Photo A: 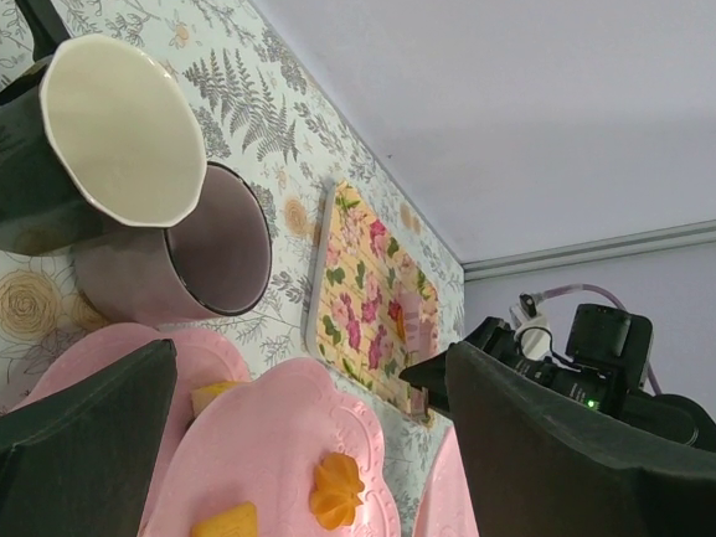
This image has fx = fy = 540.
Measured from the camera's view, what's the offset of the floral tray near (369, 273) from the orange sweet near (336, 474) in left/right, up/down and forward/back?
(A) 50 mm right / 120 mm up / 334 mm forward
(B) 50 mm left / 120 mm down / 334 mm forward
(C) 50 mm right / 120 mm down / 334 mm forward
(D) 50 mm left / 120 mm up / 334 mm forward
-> (A)
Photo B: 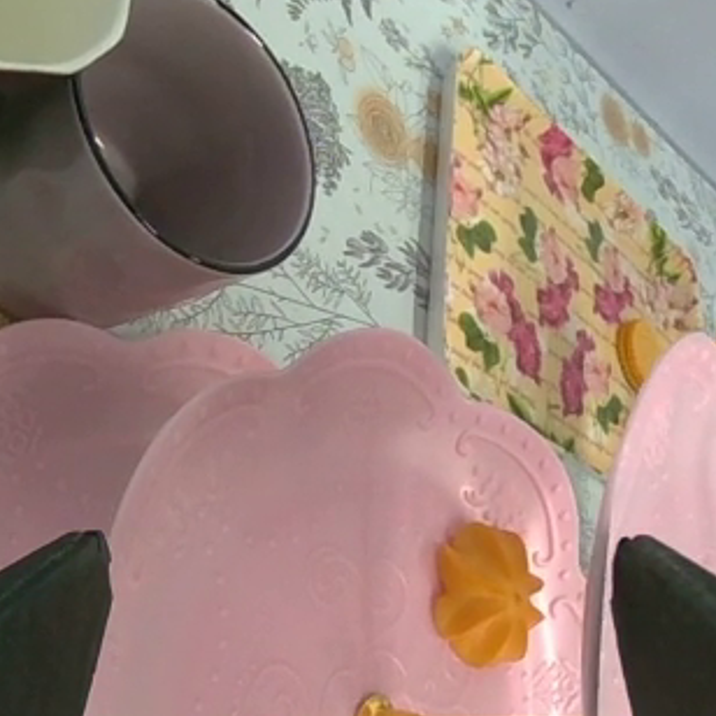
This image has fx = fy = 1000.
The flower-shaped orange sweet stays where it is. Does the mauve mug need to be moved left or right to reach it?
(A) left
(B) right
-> (B)
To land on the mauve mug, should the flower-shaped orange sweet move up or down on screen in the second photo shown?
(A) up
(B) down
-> (A)
